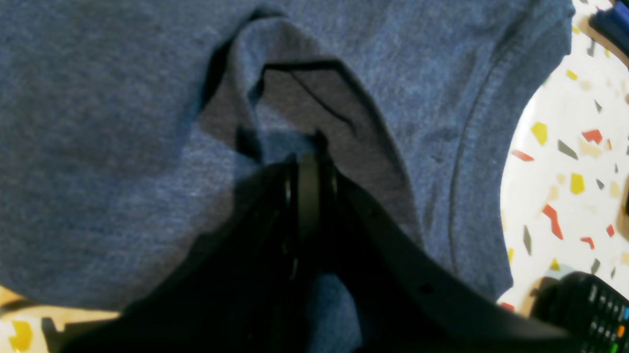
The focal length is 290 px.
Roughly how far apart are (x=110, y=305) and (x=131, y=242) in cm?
1.9

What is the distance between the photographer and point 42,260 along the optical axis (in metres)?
0.077

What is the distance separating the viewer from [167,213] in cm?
8.9

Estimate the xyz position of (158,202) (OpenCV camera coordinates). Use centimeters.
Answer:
(-4.9, 0.8, 8.9)

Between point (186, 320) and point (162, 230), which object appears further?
point (162, 230)

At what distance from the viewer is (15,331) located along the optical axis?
8.8cm

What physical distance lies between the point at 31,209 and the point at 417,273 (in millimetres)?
100

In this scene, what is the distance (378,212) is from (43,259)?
0.094 metres

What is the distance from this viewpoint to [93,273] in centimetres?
8.1

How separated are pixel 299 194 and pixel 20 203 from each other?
0.076 metres

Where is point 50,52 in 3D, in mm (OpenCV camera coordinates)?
(-74, -35, 78)

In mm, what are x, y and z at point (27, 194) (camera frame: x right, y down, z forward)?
(-76, 5, 75)

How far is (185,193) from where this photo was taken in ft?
0.302

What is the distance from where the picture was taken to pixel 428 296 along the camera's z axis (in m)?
0.055

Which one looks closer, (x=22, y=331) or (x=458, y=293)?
(x=458, y=293)

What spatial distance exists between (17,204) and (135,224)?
28 mm

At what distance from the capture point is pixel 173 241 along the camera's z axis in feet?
0.293

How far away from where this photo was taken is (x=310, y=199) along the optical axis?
0.096 m

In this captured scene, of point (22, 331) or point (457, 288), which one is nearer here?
point (457, 288)

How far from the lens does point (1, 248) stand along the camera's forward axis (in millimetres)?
75

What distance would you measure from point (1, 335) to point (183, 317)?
8.8cm
